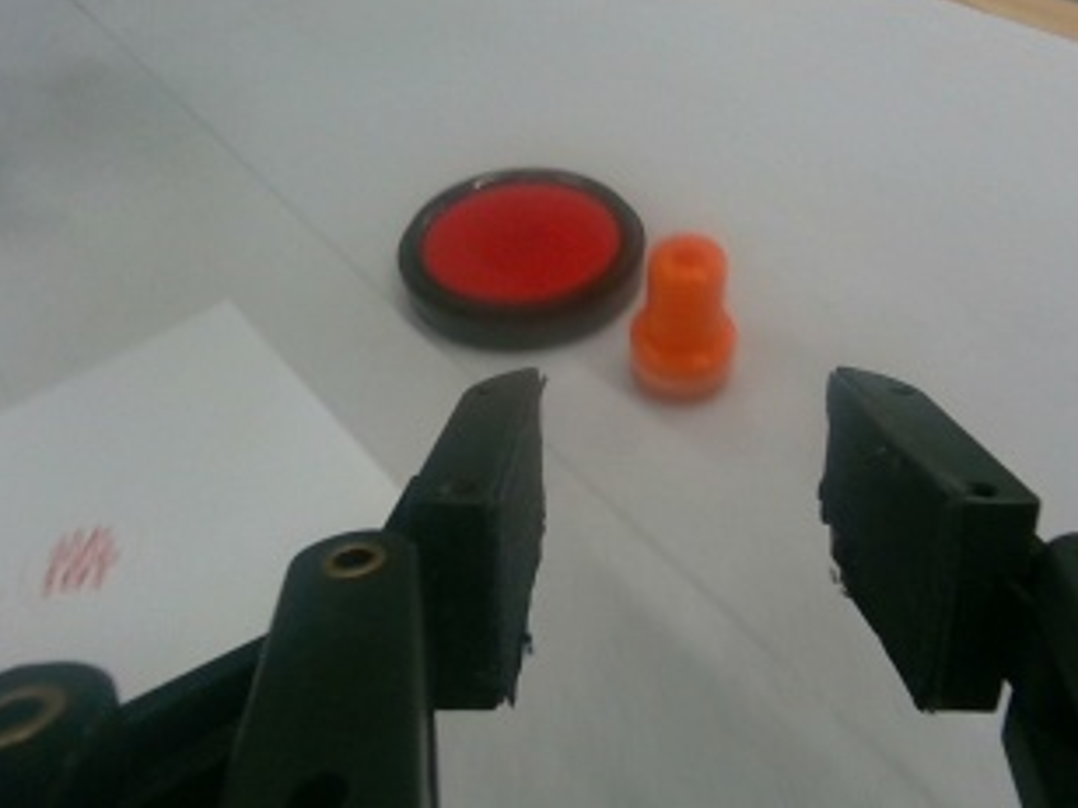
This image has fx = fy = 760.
Operator: Does a 1.8 in opening suffice to grasp the orange knob across its width?
Robot: yes
Operator: At what distance from the camera does the orange knob appear? No need to be exact. Reply in plain English.
Robot: Looking through the camera, the orange knob is about 7 in away.
